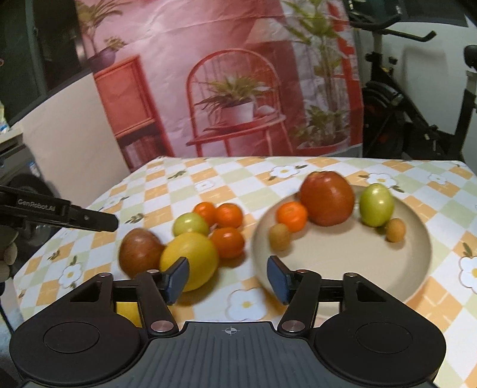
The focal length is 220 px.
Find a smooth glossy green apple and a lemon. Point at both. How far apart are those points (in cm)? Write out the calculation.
Smooth glossy green apple: at (376, 201), depth ≈ 20.3 cm
Lemon: at (193, 245), depth ≈ 21.2 cm
Difference in the image plane ≈ 20.0 cm
Depth difference = 21.2 - 20.3 = 0.9 cm
Straight-line distance = √(difference in the image plane² + depth difference²) = √(20.0² + 0.9²) = 20.0 cm
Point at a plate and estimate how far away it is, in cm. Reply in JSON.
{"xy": [348, 247], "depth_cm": 21.0}
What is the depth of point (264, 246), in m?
0.24
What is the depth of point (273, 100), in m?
0.89
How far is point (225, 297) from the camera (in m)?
0.21
